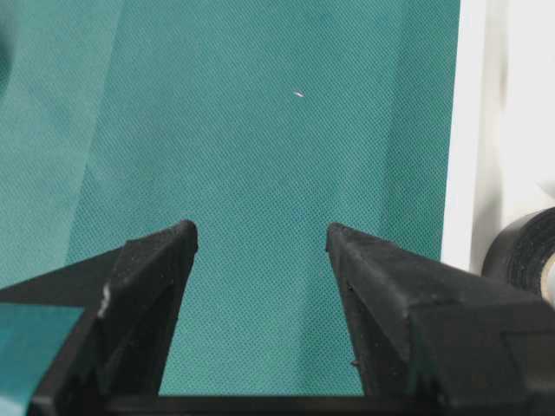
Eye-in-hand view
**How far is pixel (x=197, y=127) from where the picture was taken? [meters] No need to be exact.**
0.25 m.

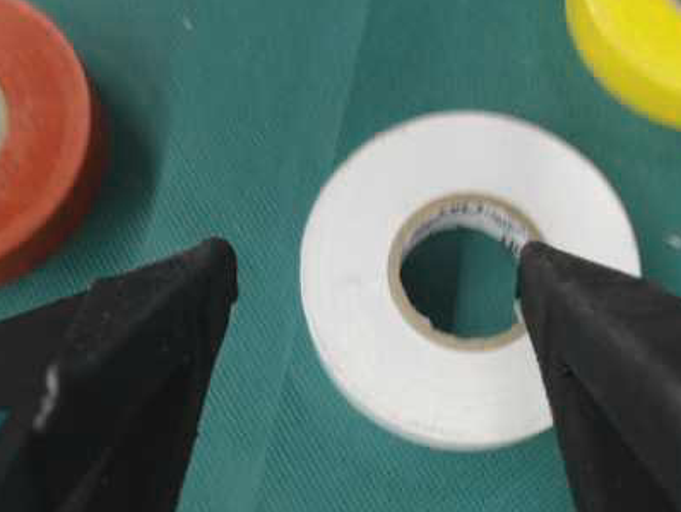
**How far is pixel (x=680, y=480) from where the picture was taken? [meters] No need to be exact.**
0.10 m.

